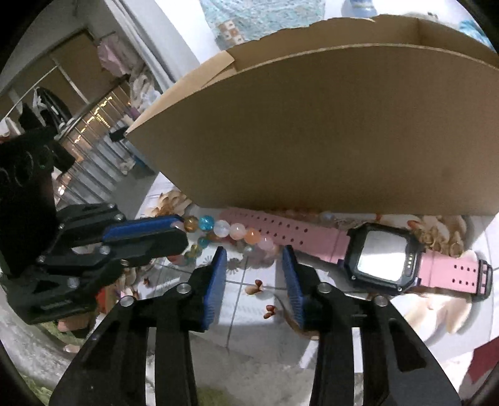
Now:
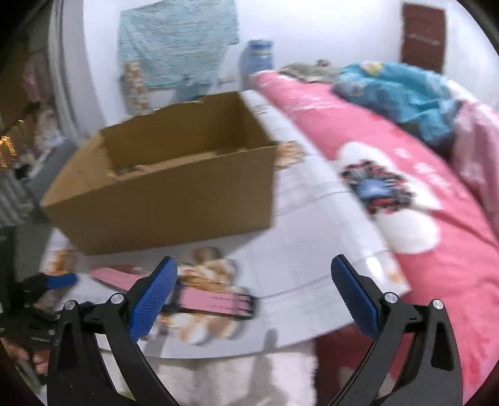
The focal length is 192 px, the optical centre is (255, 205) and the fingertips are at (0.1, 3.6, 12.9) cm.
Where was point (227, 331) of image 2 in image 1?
[459, 321]
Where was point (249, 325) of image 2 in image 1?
[480, 309]
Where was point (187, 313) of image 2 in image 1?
[416, 293]
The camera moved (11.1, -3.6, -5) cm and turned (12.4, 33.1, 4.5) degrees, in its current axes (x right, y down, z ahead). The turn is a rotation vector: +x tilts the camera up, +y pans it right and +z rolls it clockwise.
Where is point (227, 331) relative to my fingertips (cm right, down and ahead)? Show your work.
Match in image 1: (459, 321)
Lens distortion: too large to triangulate
Depth by eye ≈ 14.1 cm
Right of the camera ≈ -2.5 cm
Down from the camera ≈ 11.0 cm
From the fingertips = (right, down, depth) - fingertips = (-2.5, 11.0, 14.1) - (0.1, 3.6, 12.9) = (-2.6, 7.4, 1.2) cm
Is that point where the fingertips would close? no
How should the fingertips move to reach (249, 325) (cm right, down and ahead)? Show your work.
Match in image 1: (480, 309)
Lens distortion: too large to triangulate
Depth by eye ≈ 14.4 cm
Right of the camera ≈ -0.6 cm
Down from the camera ≈ 10.4 cm
From the fingertips = (right, down, depth) - fingertips = (-0.6, 10.4, 14.4) - (0.1, 3.6, 12.9) = (-0.7, 6.8, 1.5) cm
Is that point where the fingertips would close? no
